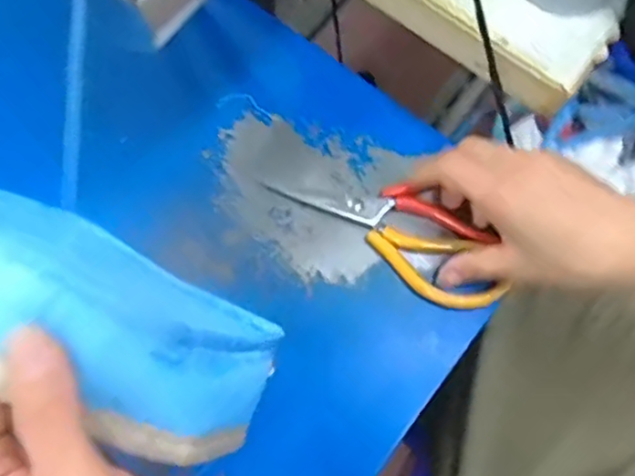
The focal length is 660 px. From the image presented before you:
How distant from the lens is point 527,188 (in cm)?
41.2

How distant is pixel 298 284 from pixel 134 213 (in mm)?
133

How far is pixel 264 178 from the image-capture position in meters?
0.499

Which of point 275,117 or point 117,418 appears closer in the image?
point 117,418

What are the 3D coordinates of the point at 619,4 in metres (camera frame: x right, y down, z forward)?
(0.209, -0.162, 0.457)

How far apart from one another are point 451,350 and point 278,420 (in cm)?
13.3

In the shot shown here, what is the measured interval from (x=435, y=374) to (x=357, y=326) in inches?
2.57

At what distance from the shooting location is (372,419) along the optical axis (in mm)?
477

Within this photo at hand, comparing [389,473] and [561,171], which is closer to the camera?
[561,171]

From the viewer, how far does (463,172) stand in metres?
0.438

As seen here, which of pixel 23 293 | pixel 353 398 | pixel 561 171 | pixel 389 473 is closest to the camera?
pixel 23 293

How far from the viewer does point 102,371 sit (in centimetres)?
23.9

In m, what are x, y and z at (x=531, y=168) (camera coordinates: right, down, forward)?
(0.135, -0.044, 0.416)

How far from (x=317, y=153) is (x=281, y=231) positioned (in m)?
0.068

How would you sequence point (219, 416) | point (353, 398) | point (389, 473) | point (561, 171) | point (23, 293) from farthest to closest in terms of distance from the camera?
point (389, 473), point (353, 398), point (561, 171), point (219, 416), point (23, 293)

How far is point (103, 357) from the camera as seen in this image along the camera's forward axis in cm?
23.9

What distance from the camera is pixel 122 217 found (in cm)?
48.6

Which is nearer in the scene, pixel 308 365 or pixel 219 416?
pixel 219 416

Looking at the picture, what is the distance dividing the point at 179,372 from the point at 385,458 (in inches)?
10.52

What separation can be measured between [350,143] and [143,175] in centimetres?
16.0

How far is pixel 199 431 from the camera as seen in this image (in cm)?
25.9

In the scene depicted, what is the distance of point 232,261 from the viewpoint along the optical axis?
0.485 m

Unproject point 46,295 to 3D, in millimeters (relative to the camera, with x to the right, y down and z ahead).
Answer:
(-98, 21, 239)
